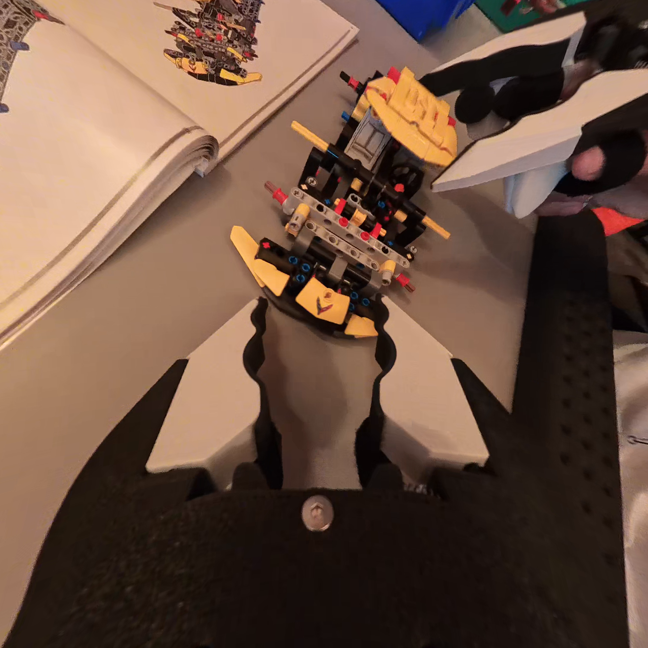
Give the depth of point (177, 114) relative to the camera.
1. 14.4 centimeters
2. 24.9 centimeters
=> 1. 14.4 centimeters
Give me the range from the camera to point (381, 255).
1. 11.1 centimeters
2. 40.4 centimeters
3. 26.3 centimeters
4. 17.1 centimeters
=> 4. 17.1 centimeters
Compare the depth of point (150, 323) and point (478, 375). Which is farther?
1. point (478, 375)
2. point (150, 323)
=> 1. point (478, 375)
